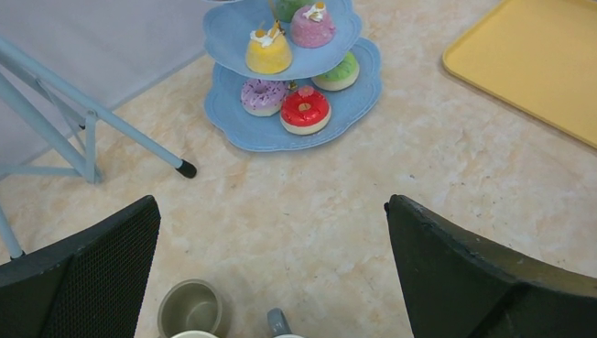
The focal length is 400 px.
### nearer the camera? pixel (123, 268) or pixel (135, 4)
pixel (123, 268)

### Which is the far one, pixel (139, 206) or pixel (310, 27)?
pixel (310, 27)

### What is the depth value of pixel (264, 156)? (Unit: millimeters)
535 millimetres

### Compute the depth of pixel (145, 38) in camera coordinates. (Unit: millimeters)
626 millimetres

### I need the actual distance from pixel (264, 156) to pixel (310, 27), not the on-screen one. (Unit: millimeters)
176 millimetres

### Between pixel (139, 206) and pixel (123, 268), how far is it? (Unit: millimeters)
23 millimetres

